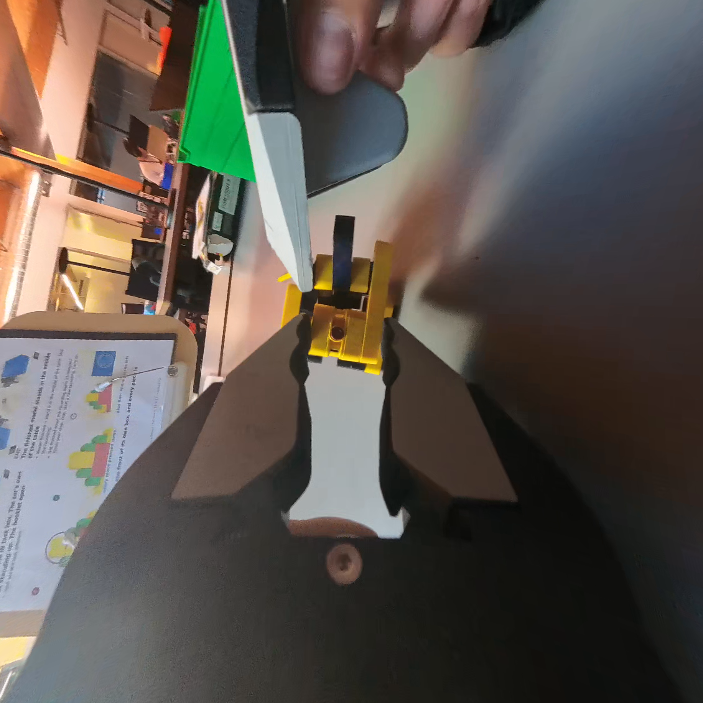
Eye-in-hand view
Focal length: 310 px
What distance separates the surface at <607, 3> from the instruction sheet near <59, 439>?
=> 20.8 inches
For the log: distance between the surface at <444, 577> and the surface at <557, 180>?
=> 4.9 inches
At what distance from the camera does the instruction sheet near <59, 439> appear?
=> 13.6 inches
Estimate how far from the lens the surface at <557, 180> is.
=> 4.2 inches
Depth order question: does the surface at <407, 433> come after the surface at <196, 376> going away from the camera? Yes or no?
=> no
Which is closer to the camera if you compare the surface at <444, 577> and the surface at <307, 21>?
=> the surface at <444, 577>
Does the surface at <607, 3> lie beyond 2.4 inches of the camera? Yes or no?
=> yes
